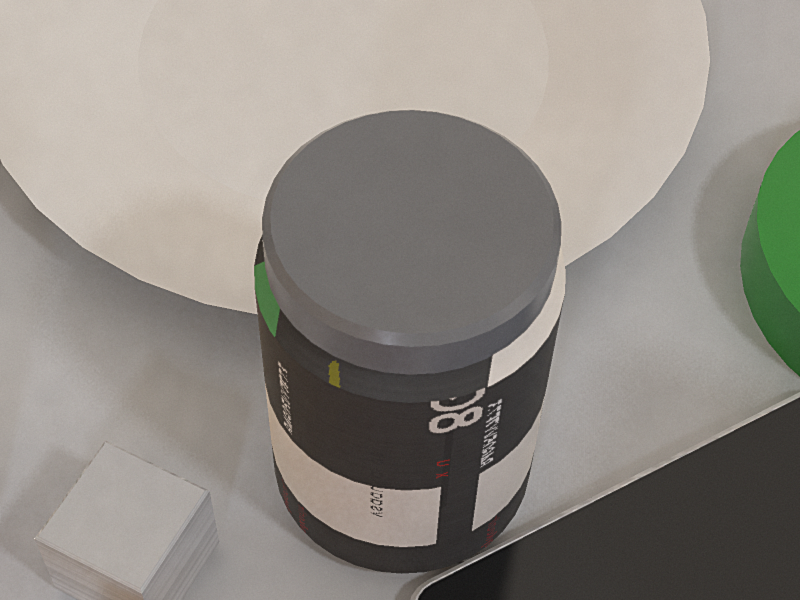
Relative to the camera, the spot at (589, 171) is deeper than the jar located at (407, 334) by 16 centimeters.
The distance between the lens and the spot at (154, 219) is 45 centimeters.
From where the picture was taken, the spot at (458, 140) is about 34 centimeters away.
Out of the spot at (557, 124) and the spot at (703, 546), closest to the camera is the spot at (703, 546).
Looking through the camera, the spot at (336, 93) is about 49 centimeters away.
The z-distance from the camera to the spot at (621, 134) is 47 centimeters.
Taking depth into account, the jar located at (407, 334) and the spot at (336, 93) are 21 centimeters apart.
As the crow flies, the spot at (621, 134) to the spot at (154, 219) is 15 centimeters.
